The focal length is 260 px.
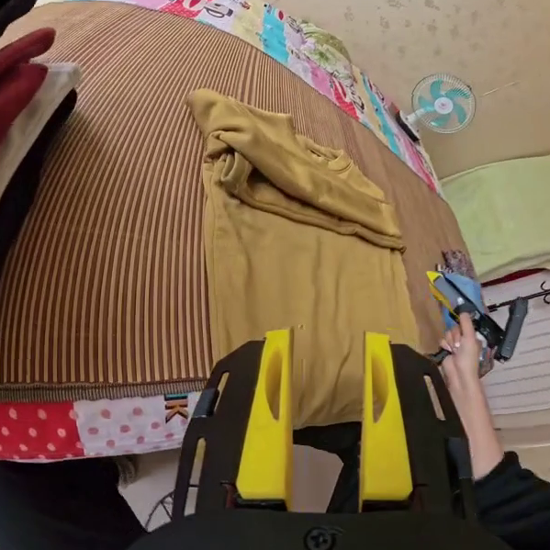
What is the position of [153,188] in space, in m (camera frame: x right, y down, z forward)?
(-0.134, -0.098, 0.273)

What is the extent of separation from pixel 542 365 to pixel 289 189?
8.351ft

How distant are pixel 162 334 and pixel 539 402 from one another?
2747 millimetres

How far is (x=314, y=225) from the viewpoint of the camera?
415 mm

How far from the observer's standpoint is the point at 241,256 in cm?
30.1

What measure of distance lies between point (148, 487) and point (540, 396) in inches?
109.85

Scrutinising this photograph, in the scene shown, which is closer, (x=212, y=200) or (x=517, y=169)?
(x=212, y=200)

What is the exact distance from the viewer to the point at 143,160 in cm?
27.9

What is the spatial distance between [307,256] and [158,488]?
0.769m

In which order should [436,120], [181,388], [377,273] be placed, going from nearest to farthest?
[181,388]
[377,273]
[436,120]

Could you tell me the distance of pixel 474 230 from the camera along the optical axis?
5.539ft

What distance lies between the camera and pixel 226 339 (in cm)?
24.2

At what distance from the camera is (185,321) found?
0.234 meters

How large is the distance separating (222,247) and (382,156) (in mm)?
746

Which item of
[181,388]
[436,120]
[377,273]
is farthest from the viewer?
[436,120]

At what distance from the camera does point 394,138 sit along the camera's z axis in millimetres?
1024

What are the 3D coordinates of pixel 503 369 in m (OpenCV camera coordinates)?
(2.034, 0.751, 1.609)

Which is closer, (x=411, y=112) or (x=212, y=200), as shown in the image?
(x=212, y=200)

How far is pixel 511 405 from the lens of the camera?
1.466 m

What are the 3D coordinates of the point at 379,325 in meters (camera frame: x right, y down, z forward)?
(0.180, 0.084, 0.418)

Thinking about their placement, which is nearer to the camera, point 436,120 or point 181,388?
point 181,388

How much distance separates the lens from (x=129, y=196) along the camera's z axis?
25.3cm

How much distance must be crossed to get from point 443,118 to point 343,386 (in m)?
1.524
